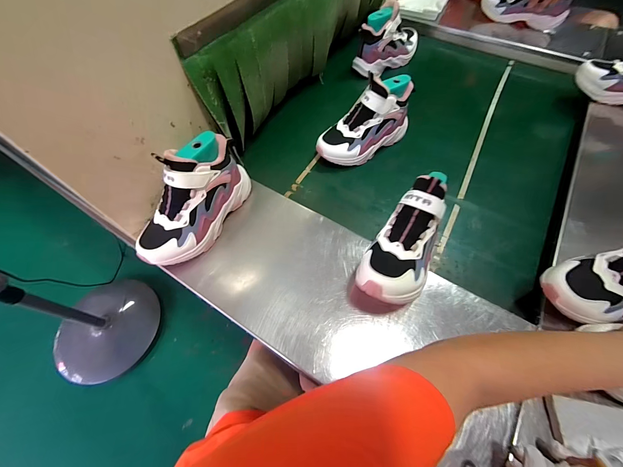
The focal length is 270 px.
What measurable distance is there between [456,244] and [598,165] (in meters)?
0.612

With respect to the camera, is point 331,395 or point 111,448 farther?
point 111,448

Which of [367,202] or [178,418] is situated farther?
[178,418]

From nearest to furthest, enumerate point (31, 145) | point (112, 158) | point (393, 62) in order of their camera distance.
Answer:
point (31, 145)
point (112, 158)
point (393, 62)

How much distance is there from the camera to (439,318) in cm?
40.3

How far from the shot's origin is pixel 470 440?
0.333 meters

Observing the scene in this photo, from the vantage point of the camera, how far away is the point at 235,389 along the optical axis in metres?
0.545

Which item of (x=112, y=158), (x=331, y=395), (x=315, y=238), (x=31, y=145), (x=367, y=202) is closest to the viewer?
(x=331, y=395)

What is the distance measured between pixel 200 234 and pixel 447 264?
1.431 feet

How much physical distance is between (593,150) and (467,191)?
48.4cm

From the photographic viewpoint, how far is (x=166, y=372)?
110.6 cm

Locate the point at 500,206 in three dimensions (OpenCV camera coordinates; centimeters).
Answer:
(39.1, -5.6, 55.5)

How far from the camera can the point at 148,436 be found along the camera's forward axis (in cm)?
103.4

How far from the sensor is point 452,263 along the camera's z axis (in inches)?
18.98

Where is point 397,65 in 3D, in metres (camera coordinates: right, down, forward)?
(0.249, -0.486, 0.777)

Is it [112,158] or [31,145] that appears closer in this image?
[31,145]

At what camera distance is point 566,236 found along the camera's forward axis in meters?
0.476

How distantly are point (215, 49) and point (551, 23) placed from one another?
0.969 m

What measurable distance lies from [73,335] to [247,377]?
3.227 feet

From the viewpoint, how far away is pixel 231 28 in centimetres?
43.0

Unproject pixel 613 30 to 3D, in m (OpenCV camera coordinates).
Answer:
(0.903, -0.606, 0.802)

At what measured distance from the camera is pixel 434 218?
0.386 metres

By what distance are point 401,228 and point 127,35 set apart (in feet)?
1.442
